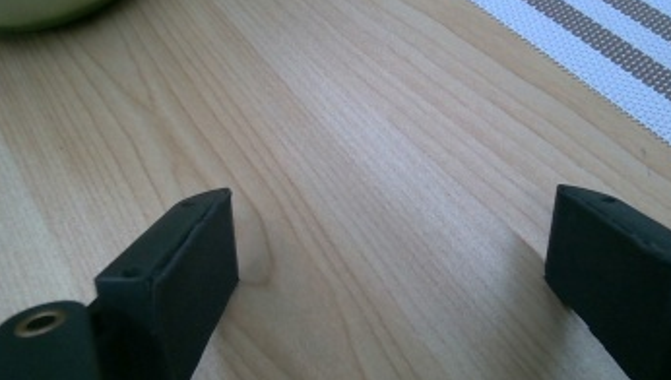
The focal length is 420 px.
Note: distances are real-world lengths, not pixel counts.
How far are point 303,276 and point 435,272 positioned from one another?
0.032m

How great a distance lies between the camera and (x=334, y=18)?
14.5 centimetres

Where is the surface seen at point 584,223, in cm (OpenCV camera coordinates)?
(4.6, 0.6, 7.6)

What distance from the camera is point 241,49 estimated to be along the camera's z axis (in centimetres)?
13.9

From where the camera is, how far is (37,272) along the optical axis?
106mm

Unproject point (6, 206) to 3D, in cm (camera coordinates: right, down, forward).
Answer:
(-8.7, 0.4, 11.5)

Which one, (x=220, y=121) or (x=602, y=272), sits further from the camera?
(x=220, y=121)

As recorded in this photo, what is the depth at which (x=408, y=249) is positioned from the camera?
0.105 m

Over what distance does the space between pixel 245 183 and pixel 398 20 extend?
0.079 m

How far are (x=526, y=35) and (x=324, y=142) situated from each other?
0.080m

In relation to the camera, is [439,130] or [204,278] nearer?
[204,278]

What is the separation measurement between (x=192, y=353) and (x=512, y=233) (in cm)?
7.9

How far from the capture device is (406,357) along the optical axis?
93mm

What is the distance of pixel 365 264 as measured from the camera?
103 mm

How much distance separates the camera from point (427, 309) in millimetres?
97

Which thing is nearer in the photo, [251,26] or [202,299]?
[202,299]

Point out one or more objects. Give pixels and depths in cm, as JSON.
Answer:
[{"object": "placemat", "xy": [627, 37], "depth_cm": 13.6}]

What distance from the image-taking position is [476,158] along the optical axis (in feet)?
0.382
